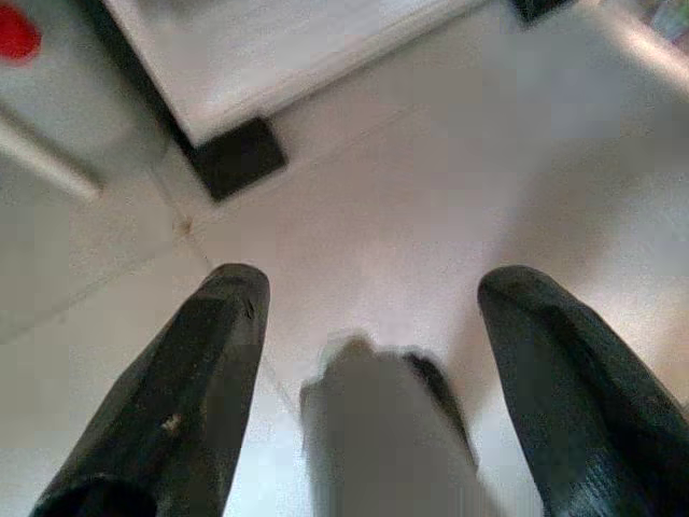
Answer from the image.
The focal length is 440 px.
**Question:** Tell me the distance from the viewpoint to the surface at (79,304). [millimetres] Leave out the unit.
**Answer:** 568

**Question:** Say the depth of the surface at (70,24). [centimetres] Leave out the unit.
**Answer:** 38.8

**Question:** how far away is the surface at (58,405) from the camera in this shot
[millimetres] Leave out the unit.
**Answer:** 539

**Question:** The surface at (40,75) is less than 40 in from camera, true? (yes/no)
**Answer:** yes

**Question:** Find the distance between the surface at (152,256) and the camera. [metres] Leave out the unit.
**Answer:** 0.586

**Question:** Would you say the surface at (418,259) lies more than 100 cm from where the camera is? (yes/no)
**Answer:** no

